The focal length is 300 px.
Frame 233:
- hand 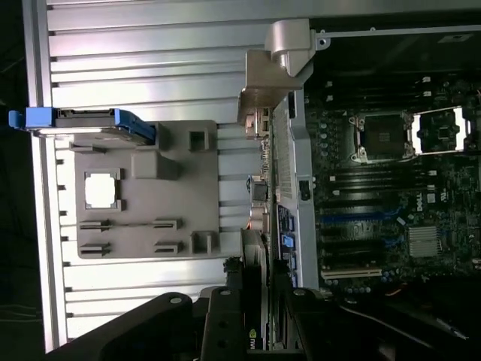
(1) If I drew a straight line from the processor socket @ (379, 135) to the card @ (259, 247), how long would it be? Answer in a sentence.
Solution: I'd say 371 mm.
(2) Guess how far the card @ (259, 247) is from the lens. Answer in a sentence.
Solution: It's roughly 144 mm from the lens.
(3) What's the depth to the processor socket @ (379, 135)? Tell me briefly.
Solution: 440 mm, roughly.
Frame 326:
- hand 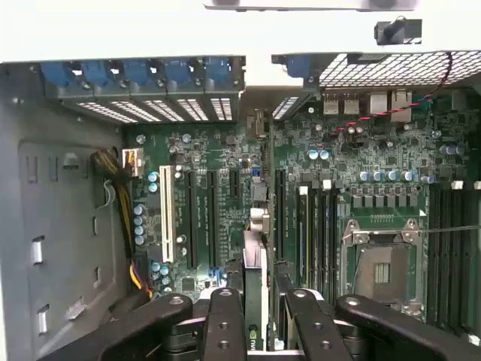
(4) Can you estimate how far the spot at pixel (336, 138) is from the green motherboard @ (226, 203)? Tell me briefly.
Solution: 115 mm or so.
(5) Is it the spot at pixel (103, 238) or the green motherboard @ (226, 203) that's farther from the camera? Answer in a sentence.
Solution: The green motherboard @ (226, 203) is further away.
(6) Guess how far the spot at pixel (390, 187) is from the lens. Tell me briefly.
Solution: Looks like 274 mm.
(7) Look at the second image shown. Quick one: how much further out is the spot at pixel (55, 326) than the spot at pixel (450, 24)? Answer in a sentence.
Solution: That's about 52 mm.
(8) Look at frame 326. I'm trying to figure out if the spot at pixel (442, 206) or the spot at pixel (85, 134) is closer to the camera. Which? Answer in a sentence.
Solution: The spot at pixel (85, 134) is closer.
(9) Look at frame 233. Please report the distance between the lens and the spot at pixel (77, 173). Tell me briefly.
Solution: Estimated at 453 mm.
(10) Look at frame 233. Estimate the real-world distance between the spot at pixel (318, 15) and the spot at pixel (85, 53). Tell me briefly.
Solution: roughly 369 mm
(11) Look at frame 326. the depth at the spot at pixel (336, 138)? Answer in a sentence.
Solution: The depth is 264 mm.
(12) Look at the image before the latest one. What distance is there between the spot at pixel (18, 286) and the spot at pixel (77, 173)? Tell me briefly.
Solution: approx 1185 mm
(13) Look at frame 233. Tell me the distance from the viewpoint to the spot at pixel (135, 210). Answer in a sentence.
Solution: I'd estimate 453 mm.
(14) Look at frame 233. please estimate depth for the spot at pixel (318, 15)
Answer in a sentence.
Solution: The camera is 449 mm from the spot at pixel (318, 15).
